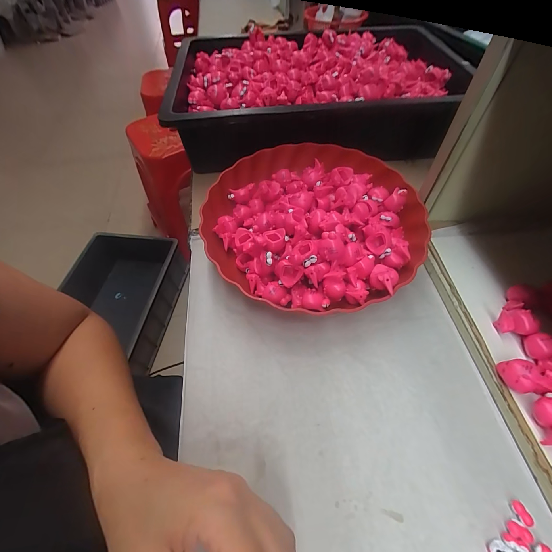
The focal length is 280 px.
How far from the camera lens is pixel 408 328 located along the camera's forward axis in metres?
0.287

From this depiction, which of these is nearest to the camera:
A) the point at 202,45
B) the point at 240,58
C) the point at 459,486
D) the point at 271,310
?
the point at 459,486

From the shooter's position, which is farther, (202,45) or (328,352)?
(202,45)

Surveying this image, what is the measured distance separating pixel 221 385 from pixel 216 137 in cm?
31.9

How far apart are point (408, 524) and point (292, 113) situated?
41.7 cm

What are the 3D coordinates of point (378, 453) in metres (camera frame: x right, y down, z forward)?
(0.082, 0.142, 0.224)

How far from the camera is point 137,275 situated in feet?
4.343

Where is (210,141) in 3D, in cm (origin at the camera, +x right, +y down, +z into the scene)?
(-9.2, -18.9, 39.4)

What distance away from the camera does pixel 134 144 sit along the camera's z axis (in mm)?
946

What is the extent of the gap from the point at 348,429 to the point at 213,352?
13.6 centimetres

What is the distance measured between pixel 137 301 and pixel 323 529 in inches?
45.36

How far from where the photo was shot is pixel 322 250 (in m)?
0.264

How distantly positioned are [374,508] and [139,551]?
159 millimetres

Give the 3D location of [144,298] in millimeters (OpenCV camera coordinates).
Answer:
(-562, 94, 1199)

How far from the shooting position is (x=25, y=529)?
0.485ft

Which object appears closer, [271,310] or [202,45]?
[271,310]

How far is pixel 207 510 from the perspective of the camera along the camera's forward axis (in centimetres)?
13.3

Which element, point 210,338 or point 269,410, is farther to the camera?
point 210,338

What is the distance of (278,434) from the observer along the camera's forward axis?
23.1 centimetres

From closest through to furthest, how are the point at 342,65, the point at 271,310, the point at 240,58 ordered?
the point at 271,310 < the point at 342,65 < the point at 240,58

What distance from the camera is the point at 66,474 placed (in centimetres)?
17.6

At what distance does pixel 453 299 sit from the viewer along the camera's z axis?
11.35 inches

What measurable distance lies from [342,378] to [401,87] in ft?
1.348
